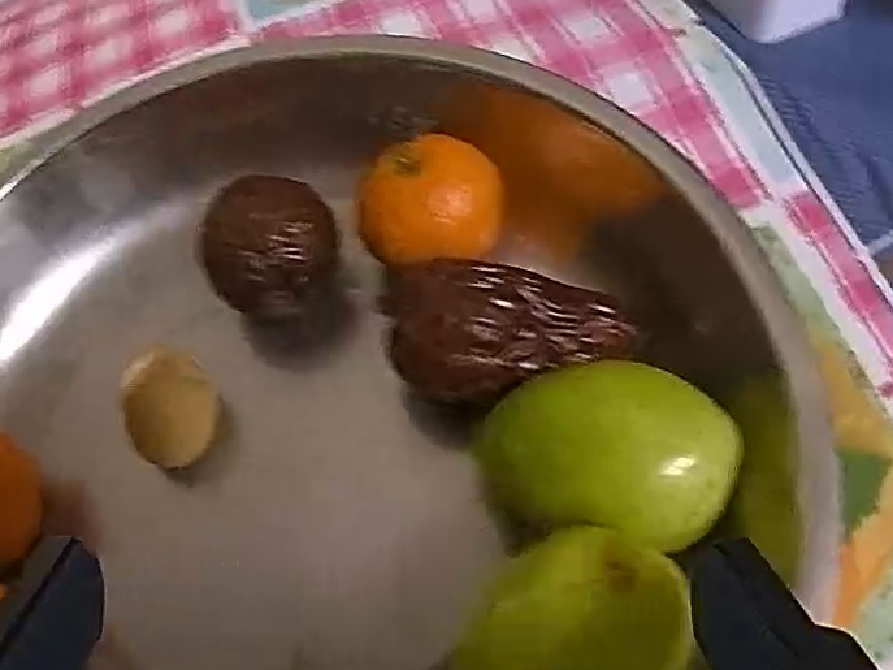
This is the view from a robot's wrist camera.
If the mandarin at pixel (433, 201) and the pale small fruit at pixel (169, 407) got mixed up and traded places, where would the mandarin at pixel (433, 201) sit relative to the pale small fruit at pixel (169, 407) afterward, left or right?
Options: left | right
left
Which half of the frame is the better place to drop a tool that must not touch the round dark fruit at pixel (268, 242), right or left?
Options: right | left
right
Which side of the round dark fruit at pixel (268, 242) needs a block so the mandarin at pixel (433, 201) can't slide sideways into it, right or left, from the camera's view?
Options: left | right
right
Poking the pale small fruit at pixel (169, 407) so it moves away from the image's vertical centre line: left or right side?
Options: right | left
right
